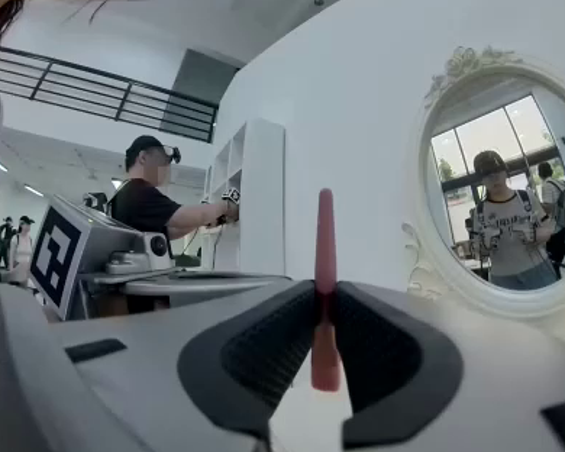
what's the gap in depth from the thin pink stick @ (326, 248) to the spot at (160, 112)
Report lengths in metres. 3.13
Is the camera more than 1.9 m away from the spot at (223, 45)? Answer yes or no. yes
